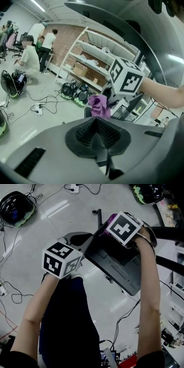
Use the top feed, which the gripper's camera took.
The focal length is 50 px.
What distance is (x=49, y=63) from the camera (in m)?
2.045

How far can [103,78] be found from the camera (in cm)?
195.9

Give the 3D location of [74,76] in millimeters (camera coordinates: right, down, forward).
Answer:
(-714, -593, 2075)

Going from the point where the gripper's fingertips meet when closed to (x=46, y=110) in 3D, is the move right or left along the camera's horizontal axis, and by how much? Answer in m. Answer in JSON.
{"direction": "left", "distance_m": 0.728}

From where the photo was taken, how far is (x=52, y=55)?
181.1cm

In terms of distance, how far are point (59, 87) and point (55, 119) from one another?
3.641 ft

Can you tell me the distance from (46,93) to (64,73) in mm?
1365

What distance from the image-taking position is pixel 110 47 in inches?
54.71

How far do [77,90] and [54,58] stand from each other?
2.049m

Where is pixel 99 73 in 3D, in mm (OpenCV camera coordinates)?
(269, -685, 1924)

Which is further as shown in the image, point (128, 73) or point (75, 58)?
point (75, 58)

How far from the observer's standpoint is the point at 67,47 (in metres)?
1.828

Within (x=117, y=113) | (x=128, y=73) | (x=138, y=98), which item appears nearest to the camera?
(x=128, y=73)

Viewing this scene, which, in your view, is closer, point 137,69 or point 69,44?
point 137,69

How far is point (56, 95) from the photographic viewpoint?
1.143m

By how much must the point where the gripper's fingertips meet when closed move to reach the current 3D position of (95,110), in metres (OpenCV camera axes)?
(-0.001, 0.021, 0.090)

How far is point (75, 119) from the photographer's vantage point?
35.54 inches

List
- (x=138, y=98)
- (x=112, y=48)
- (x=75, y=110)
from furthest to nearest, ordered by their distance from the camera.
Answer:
(x=112, y=48)
(x=75, y=110)
(x=138, y=98)

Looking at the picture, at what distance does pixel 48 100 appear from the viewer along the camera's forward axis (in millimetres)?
888

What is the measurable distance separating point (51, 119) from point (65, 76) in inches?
72.58

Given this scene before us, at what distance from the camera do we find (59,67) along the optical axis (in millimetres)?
2071

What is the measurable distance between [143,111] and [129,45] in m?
2.497

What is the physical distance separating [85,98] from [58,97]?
632mm

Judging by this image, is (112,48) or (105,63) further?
(105,63)

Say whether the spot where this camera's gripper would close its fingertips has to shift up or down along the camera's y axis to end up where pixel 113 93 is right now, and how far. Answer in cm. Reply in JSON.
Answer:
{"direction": "up", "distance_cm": 4.4}

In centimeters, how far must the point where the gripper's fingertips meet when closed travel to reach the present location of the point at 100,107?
7.9

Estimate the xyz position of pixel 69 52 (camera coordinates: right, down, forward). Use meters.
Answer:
(-0.628, -1.091, 1.255)
